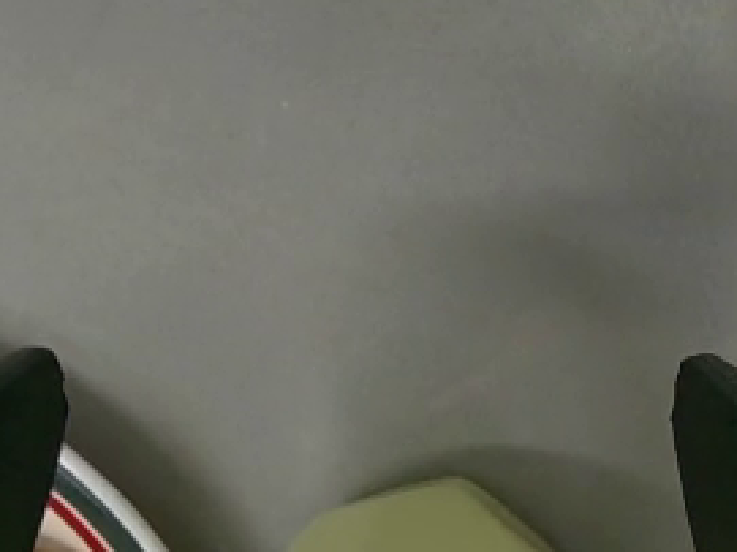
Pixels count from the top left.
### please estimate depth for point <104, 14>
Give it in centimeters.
The depth is 23.5 cm.

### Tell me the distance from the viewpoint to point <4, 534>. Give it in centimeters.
Somewhere near 13.3 cm.

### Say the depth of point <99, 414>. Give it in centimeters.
It's about 26.4 cm away.

